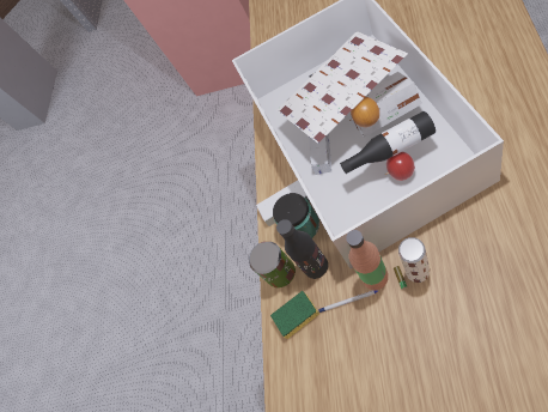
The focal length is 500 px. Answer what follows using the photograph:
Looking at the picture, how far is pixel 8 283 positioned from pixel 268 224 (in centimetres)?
180.3

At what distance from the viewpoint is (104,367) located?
217.0 centimetres

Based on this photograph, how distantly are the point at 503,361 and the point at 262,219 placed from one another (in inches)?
24.77

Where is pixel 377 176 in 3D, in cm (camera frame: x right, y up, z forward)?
(25.7, 7.3, 120.1)

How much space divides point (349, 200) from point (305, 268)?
0.714 feet

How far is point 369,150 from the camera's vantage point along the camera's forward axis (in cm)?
110.8

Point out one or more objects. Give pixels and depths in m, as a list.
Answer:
- can (414,259): 0.948 m
- box (391,101): 1.180 m

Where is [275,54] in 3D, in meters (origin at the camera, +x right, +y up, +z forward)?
(0.008, 0.413, 1.337)

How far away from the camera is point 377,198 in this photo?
117.6 cm

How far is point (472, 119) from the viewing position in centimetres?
102.9

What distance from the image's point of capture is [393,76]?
123.9cm

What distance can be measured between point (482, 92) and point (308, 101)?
450mm

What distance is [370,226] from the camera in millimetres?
1004

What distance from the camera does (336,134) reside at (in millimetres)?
1296

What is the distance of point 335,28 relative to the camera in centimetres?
133.9
